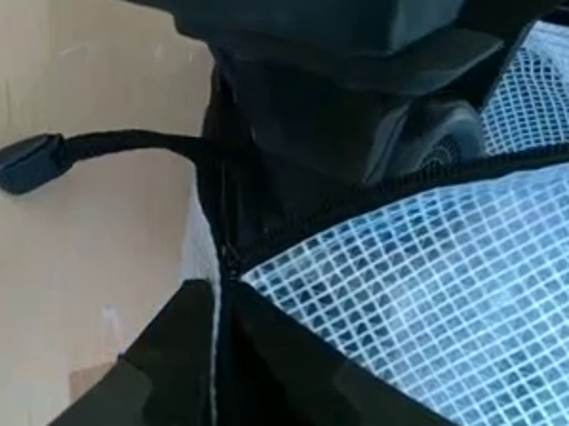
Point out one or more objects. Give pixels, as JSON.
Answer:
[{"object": "mesh", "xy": [545, 301]}]

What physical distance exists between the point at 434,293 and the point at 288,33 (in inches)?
4.05

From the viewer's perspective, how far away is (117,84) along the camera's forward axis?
0.168 metres

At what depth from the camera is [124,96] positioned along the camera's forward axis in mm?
170

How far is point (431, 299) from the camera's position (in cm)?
17.6

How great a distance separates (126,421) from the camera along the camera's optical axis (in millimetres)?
59

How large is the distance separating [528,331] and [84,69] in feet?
0.448

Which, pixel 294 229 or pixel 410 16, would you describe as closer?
pixel 410 16

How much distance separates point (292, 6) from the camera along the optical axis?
0.298 ft

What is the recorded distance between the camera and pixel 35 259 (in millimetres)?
144

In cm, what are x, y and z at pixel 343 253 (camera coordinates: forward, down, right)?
(17.1, 1.1, 1.5)

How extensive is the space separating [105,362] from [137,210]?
0.043 metres

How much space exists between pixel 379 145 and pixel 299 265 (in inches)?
1.57

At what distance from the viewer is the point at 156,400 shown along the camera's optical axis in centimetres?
6.3

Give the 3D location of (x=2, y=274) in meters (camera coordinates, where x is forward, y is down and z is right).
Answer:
(0.137, 0.015, -0.066)

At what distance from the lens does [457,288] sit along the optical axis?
0.584 ft

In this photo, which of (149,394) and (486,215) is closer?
(149,394)

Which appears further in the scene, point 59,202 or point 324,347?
point 59,202
